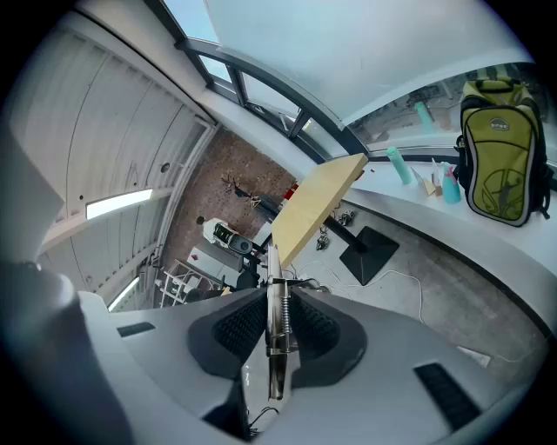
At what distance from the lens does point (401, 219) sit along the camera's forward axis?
2.407 feet

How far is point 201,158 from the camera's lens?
2763 mm

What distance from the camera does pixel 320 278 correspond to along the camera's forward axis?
4.216 ft

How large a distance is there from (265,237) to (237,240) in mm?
1106

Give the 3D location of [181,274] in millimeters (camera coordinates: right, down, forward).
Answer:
(-3322, 1726, 3702)

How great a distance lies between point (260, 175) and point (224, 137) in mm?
1266

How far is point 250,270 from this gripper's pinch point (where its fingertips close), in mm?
1695

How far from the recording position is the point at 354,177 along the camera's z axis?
0.487 metres

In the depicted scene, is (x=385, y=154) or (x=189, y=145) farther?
(x=189, y=145)

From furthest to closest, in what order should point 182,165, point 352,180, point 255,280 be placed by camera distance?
point 182,165 > point 255,280 > point 352,180

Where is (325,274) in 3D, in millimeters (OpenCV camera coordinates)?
(475, 521, 1258)

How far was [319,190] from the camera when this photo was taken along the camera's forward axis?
664 mm

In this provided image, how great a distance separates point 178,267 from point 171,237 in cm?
104.7

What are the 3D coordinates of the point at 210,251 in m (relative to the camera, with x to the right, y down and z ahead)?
(-1.743, 0.711, 3.055)

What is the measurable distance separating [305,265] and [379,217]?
3.302 ft

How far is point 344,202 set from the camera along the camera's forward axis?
165.6cm

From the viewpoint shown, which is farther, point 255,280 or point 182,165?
point 182,165

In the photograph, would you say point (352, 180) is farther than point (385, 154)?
No

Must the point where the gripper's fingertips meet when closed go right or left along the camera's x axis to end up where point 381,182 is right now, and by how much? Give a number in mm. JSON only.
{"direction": "right", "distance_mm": 709}

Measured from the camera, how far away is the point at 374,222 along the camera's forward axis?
42.39 inches

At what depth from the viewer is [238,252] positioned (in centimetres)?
253.8

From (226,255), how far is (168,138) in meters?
2.965

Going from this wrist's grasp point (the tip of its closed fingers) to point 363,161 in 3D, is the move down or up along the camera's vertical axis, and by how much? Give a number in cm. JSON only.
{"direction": "up", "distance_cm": 31.5}

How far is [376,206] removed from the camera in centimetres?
94.0

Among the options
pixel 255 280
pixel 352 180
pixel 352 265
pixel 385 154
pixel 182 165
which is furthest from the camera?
pixel 182 165

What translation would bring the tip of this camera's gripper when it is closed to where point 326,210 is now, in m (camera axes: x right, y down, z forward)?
(0.200, -0.105, 0.412)

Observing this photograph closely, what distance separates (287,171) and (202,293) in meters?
2.960
